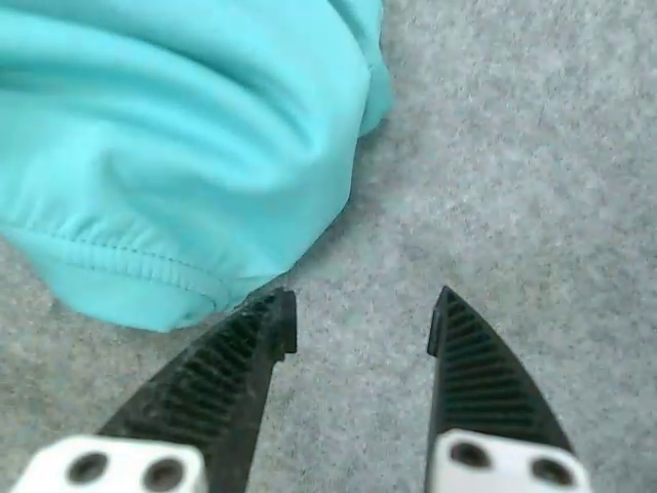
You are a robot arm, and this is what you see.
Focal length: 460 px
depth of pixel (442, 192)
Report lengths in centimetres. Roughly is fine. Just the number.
19
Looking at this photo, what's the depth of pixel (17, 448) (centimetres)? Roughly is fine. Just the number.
22
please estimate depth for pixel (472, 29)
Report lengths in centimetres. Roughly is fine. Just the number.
18
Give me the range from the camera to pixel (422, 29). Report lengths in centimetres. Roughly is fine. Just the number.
18
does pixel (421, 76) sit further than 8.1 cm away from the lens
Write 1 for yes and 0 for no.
1
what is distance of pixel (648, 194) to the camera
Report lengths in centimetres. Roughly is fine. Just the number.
20
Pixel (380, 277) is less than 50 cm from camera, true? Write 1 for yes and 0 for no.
1
